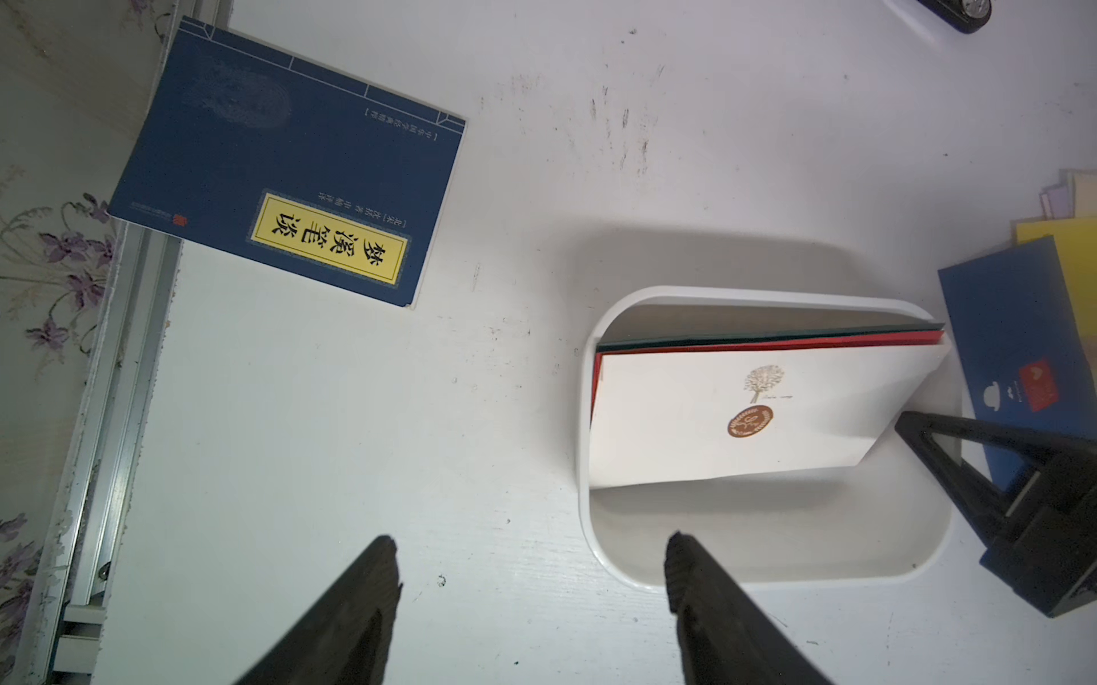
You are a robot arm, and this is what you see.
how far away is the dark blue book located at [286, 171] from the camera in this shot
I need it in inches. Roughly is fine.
10 in
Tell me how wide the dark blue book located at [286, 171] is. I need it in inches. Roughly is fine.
5 in
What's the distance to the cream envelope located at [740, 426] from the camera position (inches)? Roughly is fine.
10 in
